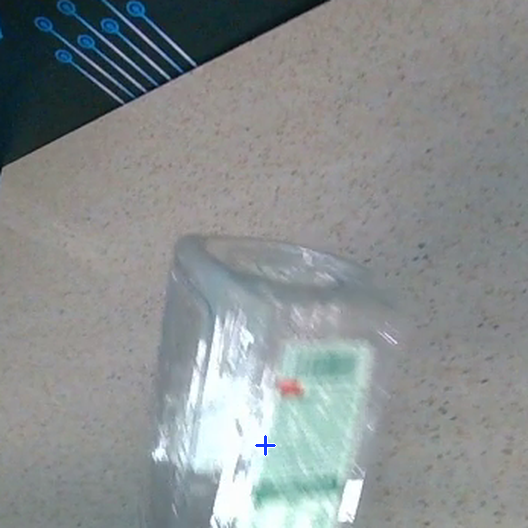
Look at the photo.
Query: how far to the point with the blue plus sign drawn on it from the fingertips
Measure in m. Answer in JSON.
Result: {"value_m": 0.056}
